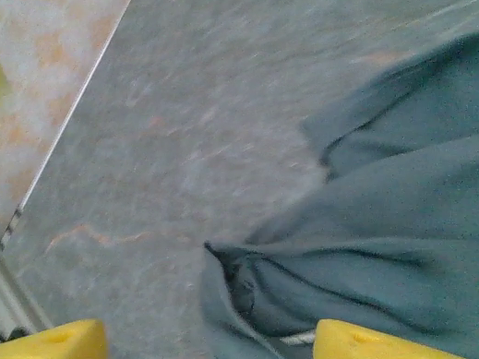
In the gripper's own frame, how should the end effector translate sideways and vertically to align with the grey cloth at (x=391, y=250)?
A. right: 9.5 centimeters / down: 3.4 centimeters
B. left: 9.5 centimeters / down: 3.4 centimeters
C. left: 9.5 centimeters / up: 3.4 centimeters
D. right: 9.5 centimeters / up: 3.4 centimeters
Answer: A
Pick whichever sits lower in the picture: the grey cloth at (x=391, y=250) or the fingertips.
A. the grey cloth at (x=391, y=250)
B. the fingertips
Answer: B
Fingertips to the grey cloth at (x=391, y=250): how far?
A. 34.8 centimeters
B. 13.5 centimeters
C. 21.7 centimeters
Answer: B
